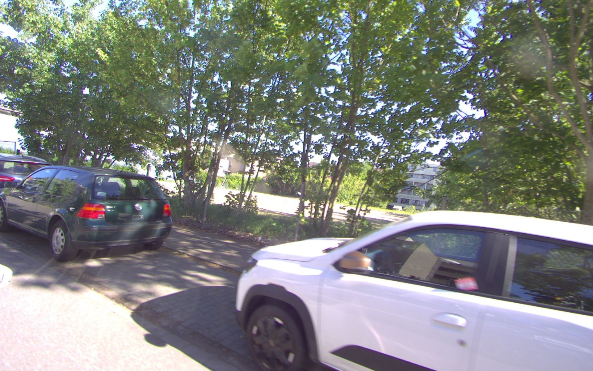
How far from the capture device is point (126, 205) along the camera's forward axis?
487 centimetres

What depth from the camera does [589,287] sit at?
2.11 meters

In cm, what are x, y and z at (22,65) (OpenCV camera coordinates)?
(-1243, -555, 1373)

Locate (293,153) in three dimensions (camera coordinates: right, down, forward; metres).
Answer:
(-0.12, -1.16, 9.13)

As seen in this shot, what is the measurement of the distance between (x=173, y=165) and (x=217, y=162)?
76.9 inches

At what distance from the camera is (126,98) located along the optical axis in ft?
30.1

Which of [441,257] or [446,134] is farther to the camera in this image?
[446,134]

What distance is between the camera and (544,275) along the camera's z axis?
7.21ft

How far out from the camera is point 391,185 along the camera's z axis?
10348mm

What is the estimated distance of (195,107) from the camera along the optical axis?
10370 mm

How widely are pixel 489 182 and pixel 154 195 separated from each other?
752 centimetres

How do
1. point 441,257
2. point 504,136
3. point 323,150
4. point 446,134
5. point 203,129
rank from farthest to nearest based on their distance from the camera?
point 323,150, point 203,129, point 446,134, point 504,136, point 441,257

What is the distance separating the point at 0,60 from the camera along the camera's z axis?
13.5m

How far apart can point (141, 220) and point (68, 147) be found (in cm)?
1347

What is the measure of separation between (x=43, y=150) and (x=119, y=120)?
10.2 metres

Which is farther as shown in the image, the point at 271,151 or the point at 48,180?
the point at 271,151

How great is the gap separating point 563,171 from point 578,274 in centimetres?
480

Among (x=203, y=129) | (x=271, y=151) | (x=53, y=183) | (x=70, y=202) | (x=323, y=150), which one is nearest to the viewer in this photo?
(x=70, y=202)

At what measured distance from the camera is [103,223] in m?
4.57

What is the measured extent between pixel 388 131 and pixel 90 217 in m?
6.37

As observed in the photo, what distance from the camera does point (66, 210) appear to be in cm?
458

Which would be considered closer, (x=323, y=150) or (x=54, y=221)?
(x=54, y=221)

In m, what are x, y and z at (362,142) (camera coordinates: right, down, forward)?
(2.13, -1.64, 10.00)
